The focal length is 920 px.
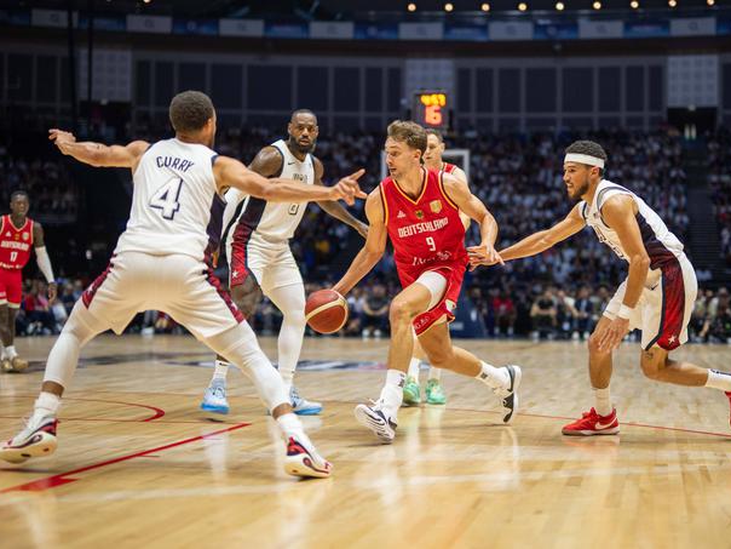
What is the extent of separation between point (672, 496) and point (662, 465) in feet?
2.66

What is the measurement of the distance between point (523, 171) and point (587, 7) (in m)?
7.99

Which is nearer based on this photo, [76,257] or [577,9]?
[76,257]

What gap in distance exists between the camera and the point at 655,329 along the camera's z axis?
19.4 ft

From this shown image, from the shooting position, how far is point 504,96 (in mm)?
34815

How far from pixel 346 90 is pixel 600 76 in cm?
960

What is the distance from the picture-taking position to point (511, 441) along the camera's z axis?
224 inches

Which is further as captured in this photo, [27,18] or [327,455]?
[27,18]

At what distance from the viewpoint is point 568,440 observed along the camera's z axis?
19.0 feet

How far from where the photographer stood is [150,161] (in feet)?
15.2

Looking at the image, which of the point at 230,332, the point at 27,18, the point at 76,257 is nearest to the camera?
the point at 230,332

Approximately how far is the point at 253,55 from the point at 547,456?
31253 mm

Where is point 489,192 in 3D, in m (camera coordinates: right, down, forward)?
(3.88, -2.58, 28.64)

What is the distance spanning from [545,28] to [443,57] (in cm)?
395

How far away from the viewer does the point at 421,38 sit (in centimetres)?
3322

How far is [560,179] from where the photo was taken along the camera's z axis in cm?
2902

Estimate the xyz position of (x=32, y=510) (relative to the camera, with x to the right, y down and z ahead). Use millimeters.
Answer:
(-1298, 919, 3597)

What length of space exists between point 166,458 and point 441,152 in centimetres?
391

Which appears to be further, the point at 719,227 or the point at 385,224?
the point at 719,227

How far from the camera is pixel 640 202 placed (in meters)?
5.88

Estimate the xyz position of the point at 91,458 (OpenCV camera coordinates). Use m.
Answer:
(-1.42, 0.95, 4.78)

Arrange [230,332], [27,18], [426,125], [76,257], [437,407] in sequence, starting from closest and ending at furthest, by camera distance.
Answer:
[230,332] → [437,407] → [426,125] → [76,257] → [27,18]

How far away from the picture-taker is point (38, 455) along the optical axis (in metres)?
4.38
